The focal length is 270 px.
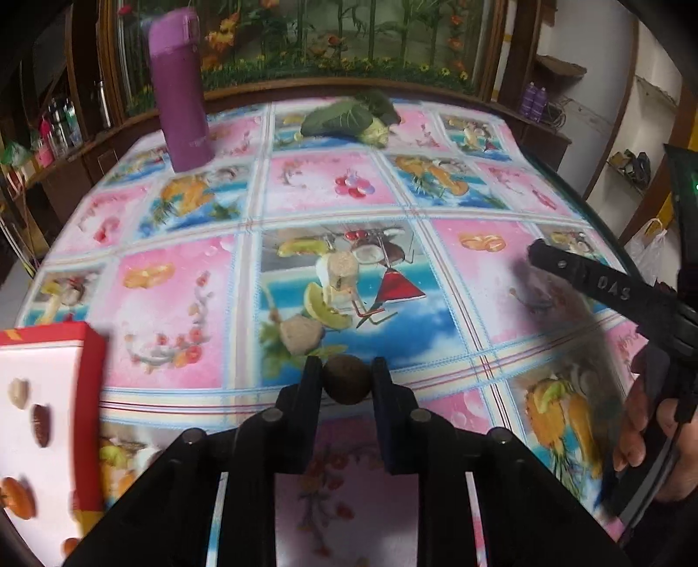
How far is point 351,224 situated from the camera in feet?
0.712

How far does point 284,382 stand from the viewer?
138 millimetres

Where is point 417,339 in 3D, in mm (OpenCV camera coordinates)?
(43, 27, 158)

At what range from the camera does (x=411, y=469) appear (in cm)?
6.6

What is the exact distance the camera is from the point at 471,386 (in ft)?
0.459

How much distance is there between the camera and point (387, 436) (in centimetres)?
7.5

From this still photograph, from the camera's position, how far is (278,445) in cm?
7.1

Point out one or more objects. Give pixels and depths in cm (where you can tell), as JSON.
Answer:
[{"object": "brown round fruit", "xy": [346, 378], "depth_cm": 11.1}, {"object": "red box", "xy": [89, 419]}]

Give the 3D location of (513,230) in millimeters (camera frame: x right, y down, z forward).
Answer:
(174, -67, 236)

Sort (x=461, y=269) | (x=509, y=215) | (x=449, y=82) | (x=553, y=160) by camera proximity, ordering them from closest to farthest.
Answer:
(x=461, y=269), (x=509, y=215), (x=449, y=82), (x=553, y=160)

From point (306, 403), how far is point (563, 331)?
0.675 feet

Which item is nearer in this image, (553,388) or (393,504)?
(393,504)

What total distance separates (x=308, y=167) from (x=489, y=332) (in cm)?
25.0

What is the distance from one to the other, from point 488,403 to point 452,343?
4.5 centimetres

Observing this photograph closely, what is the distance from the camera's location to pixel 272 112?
1.200ft

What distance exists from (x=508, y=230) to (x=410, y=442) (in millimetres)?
245

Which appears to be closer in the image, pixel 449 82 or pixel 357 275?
pixel 357 275

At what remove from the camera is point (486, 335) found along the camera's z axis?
0.530 ft
